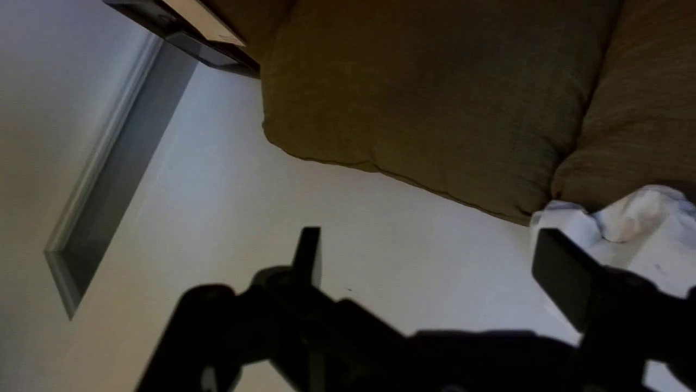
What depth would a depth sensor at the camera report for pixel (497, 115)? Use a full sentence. From the viewpoint of this photo, pixel (497, 115) is 51.2 cm away.
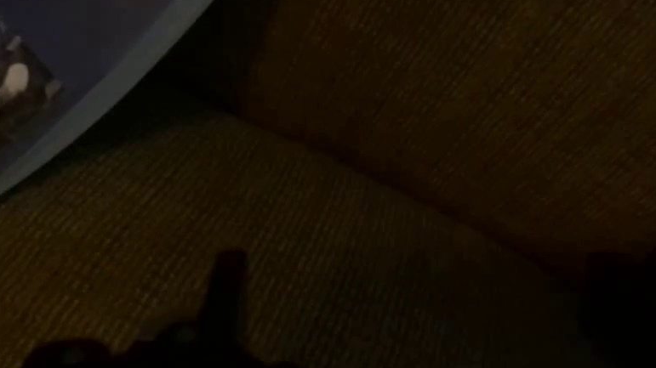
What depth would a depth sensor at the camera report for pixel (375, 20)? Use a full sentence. From the viewpoint of this photo, pixel (375, 20) is 30.4 cm away.
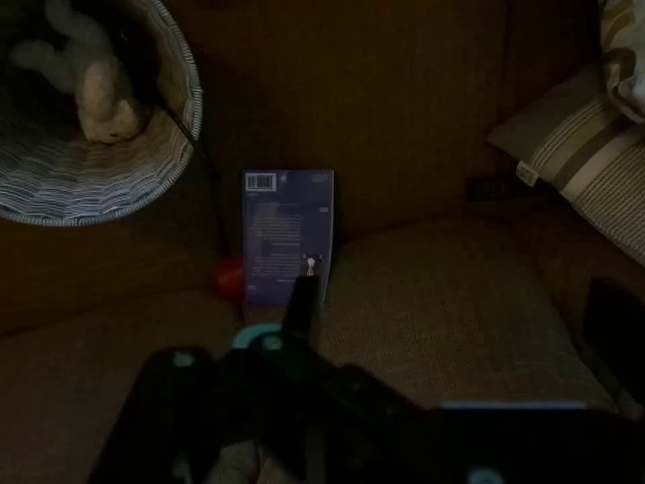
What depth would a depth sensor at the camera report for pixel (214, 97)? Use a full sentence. From the viewpoint of this photo, pixel (214, 97) is 79.0 cm away.
